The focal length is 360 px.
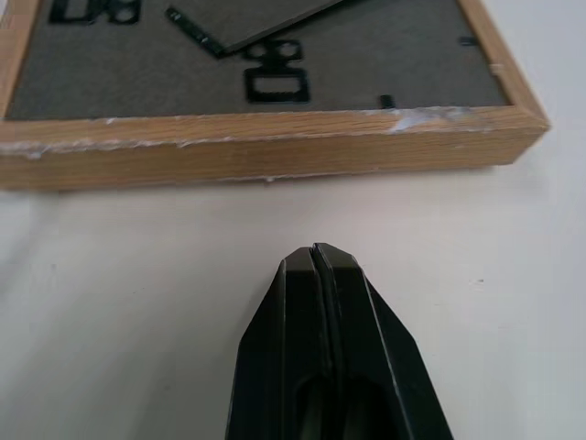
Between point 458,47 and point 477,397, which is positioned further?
point 458,47

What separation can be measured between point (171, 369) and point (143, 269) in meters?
0.030

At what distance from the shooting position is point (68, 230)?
0.354 feet

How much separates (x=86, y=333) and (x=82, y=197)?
42mm

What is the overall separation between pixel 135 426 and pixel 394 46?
5.62 inches

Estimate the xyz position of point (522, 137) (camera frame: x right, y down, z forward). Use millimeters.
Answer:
(77, -27, 117)

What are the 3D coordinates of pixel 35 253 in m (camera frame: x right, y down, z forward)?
(-0.074, 0.010, 0.105)

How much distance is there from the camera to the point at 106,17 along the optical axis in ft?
0.401

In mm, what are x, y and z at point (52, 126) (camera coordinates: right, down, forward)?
(-64, -26, 97)

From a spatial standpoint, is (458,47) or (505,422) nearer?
(505,422)

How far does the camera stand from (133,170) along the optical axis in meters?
0.104

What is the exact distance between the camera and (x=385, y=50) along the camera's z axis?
12.8 centimetres

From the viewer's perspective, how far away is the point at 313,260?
83 millimetres

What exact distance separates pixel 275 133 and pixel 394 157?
4.1cm

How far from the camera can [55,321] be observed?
97mm

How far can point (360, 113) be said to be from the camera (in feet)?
0.358

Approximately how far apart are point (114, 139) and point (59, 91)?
0.024 metres

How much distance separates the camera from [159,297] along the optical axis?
10.1 cm

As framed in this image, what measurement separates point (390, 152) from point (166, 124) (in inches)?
2.67

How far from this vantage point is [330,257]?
81 mm
